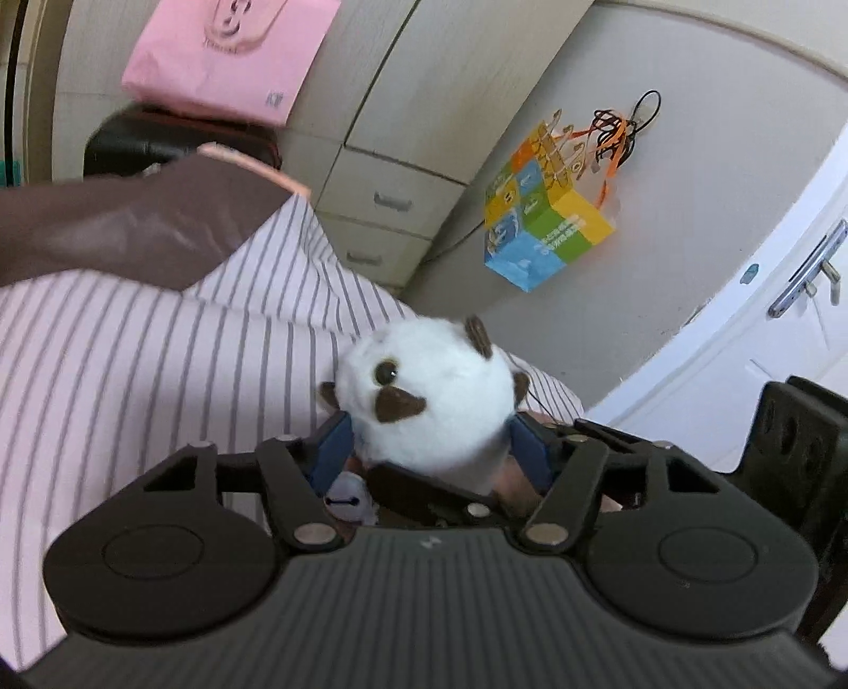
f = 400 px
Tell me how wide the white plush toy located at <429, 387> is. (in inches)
The estimated width of the white plush toy located at <429, 387> is 2.7 in.
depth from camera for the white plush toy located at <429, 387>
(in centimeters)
The distance between the lens and the white plush toy located at <429, 387> is 13.1 cm.
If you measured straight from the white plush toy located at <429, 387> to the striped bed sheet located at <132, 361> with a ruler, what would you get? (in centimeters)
A straight line from the white plush toy located at <429, 387> to the striped bed sheet located at <132, 361> would be 13.1 cm long.
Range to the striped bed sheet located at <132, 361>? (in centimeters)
The camera is separated from the striped bed sheet located at <132, 361> by 13.9 cm.
